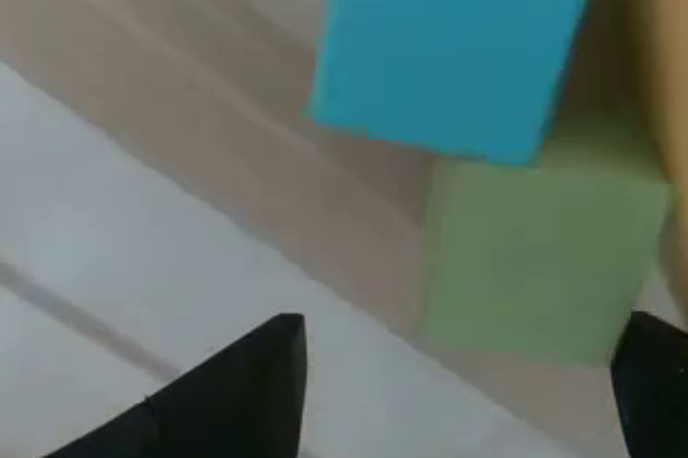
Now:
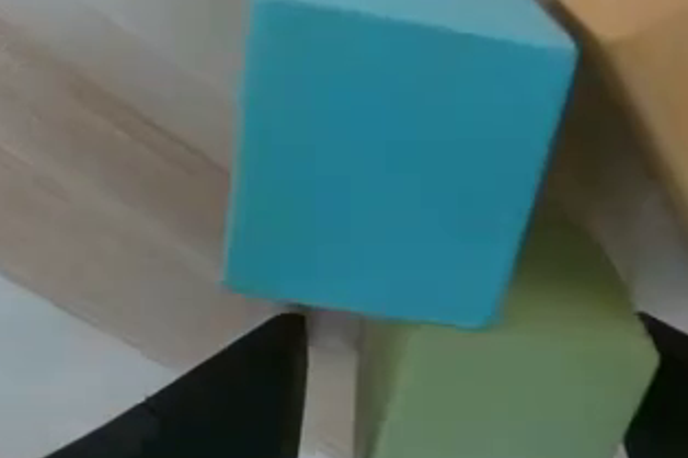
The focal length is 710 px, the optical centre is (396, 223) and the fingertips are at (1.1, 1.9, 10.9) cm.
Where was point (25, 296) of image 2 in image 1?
[156, 178]
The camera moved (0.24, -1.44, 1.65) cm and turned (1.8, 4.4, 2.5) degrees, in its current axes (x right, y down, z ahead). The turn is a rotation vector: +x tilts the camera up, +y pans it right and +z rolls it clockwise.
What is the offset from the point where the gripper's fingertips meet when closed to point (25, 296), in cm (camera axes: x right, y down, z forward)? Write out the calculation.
Same point in image 1: (156, 178)
Lens distortion: small
With the camera's turn undone = (156, 178) rotated by (-1.8, -4.4, -2.5) degrees = (93, 211)
Disparity in y = 211 - 296 = -85 px
Pixels from centre = 211 - 223 = -12 px
Depth = (focal length * move down - pixels from centre * move ahead) / disparity = (710 * (-1.44) - (-12) * 1.65) / (-85) = (-1022.4 - (-19.8)) / (-85) = -1002.6 / (-85) = 11.8 cm
Right of the camera = (x - centre x) * depth / focal length = (25 - 396) * 11.8 / 710 = -6.2 cm
Down from the camera = (y - centre y) * depth / focal length = (296 - 223) * 11.8 / 710 = 1.2 cm
Offset = (right, down, depth) - fingertips = (-6.2, 1.2, 11.8) - (1.1, 1.9, 10.9) = (-7.3, -0.7, 0.9) cm
Would closing now pinch that exact spot? no
